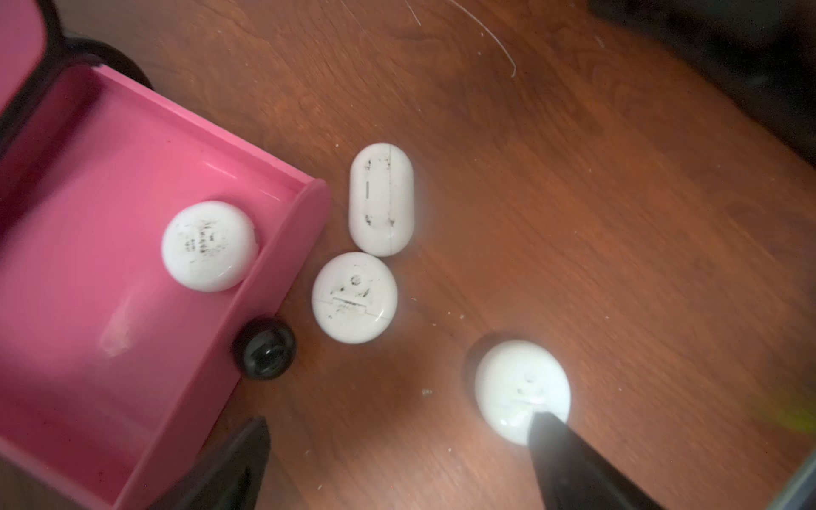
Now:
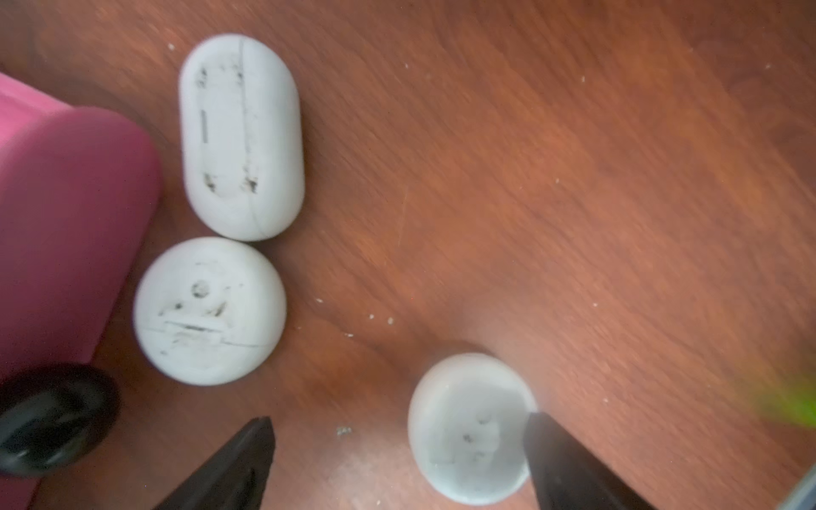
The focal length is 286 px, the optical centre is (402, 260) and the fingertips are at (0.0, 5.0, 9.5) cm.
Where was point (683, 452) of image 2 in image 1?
[686, 438]
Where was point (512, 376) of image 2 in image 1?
[550, 358]
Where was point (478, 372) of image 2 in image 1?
[526, 350]
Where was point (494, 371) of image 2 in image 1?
[537, 352]
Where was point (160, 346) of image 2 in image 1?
[328, 312]
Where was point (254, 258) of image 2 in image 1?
[383, 266]
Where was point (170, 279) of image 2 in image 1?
[338, 273]
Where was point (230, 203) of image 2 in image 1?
[378, 232]
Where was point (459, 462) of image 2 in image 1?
[513, 407]
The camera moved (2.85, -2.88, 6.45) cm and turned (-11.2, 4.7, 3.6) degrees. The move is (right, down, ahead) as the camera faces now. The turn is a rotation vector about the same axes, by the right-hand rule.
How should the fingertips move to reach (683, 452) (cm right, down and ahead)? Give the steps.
Match in image 1: (686, 438)
Lens distortion: small
With the camera's turn undone = (686, 438) rotated by (11.2, -4.7, -3.6) degrees = (629, 345)
Disparity in y = 345 - 452 = -107 px
Pixels from centre = 345 - 260 = 85 px
Depth = (focal length · move down - pixels from centre · move ahead) / disparity = (286 · (-2.88) - 85 · 6.45) / (-107) = (-823.68 - 548.25) / (-107) = -1371.93 / (-107) = 12.8 cm
Right of the camera ≈ 12.6 cm
Down from the camera ≈ 8.0 cm
From the fingertips = (right, down, depth) - fingertips = (12.6, 8.0, 12.8) - (0.0, 5.0, 9.5) = (12.6, 3.0, 3.3) cm
Would closing now pinch that exact spot? no
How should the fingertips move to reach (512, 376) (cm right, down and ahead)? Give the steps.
Match in image 1: (550, 358)
Lens distortion: small
With the camera's turn undone = (550, 358) rotated by (11.2, -4.7, -3.6) degrees = (520, 288)
Disparity in y = 288 - 376 = -88 px
Pixels from centre = 288 - 260 = 28 px
Depth = (focal length · move down - pixels from centre · move ahead) / disparity = (286 · (-2.88) - 28 · 6.45) / (-88) = (-823.68 - 180.6) / (-88) = -1004.28 / (-88) = 11.4 cm
Right of the camera ≈ 4.4 cm
Down from the camera ≈ 4.3 cm
From the fingertips = (right, down, depth) - fingertips = (4.4, 4.3, 11.4) - (0.0, 5.0, 9.5) = (4.4, -0.7, 1.9) cm
Would closing now pinch that exact spot? no
